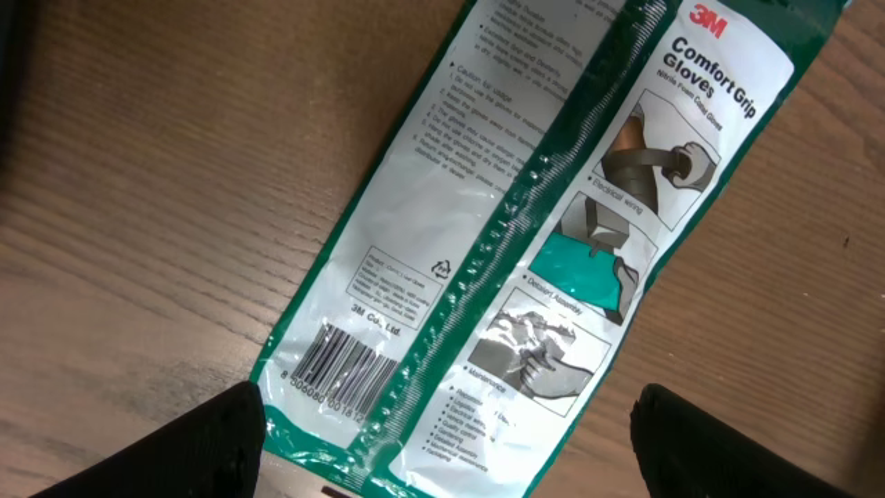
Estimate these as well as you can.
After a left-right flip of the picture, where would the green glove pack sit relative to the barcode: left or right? left
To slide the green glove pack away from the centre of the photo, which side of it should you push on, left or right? left
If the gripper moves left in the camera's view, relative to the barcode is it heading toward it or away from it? toward it
